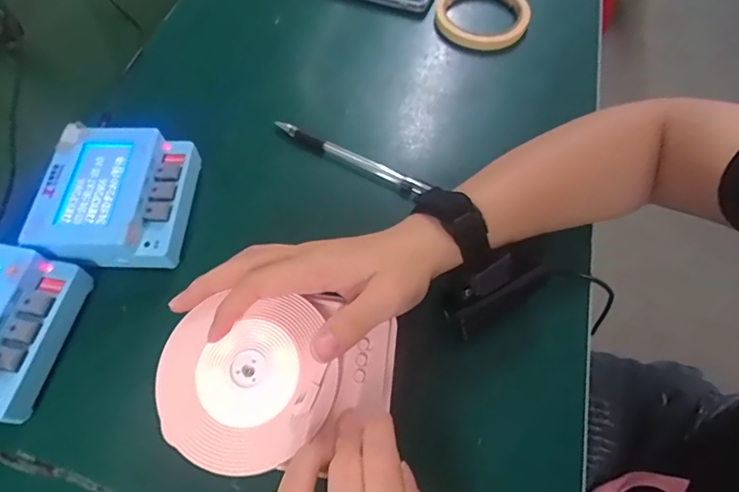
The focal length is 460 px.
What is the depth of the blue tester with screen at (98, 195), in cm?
35.2
